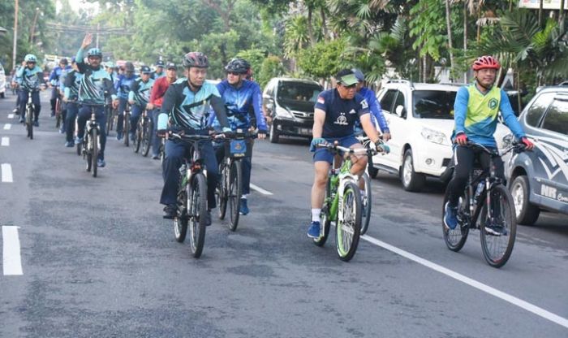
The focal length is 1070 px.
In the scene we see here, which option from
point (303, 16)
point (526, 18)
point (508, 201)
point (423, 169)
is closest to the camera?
point (508, 201)

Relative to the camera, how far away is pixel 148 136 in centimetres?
2058

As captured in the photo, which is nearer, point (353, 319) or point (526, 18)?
point (353, 319)

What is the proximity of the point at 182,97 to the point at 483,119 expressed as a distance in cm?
287

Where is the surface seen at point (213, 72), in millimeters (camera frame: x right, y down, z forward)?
(-4170, -5648, 62969)

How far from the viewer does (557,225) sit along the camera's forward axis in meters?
13.7

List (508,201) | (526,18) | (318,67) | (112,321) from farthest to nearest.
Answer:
(318,67) → (526,18) → (508,201) → (112,321)

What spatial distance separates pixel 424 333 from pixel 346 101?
3.78 m

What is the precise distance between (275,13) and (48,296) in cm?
3098

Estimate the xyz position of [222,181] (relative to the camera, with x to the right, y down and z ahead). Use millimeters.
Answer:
(-682, 140, 11930)

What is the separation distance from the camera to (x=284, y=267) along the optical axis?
921 centimetres

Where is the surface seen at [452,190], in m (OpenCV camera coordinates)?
(1.64, 0.21, 10.47)

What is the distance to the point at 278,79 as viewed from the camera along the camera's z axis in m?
28.4

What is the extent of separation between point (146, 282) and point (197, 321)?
1.38m

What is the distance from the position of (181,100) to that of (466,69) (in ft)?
42.6

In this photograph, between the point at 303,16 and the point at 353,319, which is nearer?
the point at 353,319

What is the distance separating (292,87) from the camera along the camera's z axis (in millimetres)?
28266

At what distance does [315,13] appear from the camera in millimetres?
39000

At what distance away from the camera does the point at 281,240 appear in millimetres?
10805

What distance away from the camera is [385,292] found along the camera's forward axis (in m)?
8.26

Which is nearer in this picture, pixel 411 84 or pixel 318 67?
pixel 411 84

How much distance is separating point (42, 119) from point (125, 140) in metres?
10.4

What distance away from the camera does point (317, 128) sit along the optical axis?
10109mm
